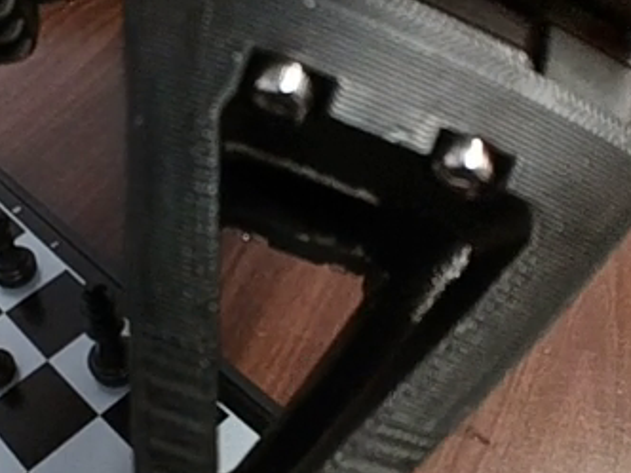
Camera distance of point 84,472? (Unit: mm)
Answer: Point 84,472 sits about 186 mm away.
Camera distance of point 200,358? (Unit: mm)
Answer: Point 200,358 sits about 65 mm away.
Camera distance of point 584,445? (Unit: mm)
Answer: Point 584,445 sits about 224 mm away.
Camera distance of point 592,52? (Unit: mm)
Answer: Point 592,52 sits about 72 mm away.
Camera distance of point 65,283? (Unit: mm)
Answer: Point 65,283 sits about 239 mm away.
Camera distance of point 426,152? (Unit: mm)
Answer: Point 426,152 sits about 66 mm away.
